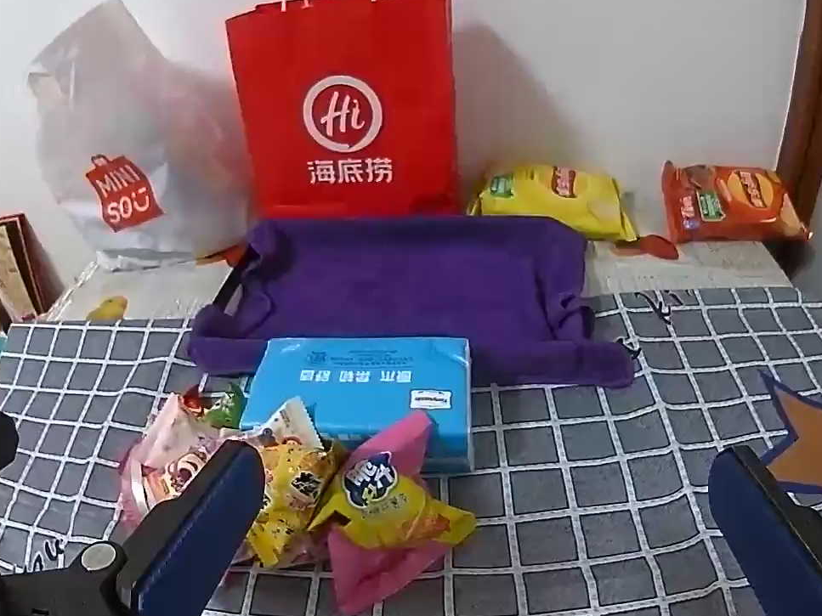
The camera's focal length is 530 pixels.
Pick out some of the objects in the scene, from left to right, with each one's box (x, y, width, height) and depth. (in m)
1. red paper bag: [85, 155, 78, 78], 0.487 m
2. pink snack bag: [118, 393, 102, 136], 0.287 m
3. purple towel: [189, 216, 446, 171], 0.510 m
4. blue tissue box: [241, 337, 230, 137], 0.337 m
5. yellow snack bag: [247, 442, 97, 125], 0.257 m
6. yellow snack bag: [310, 451, 165, 99], 0.263 m
7. yellow snack bag: [468, 165, 170, 76], 0.585 m
8. orange snack bag: [661, 161, 150, 82], 0.593 m

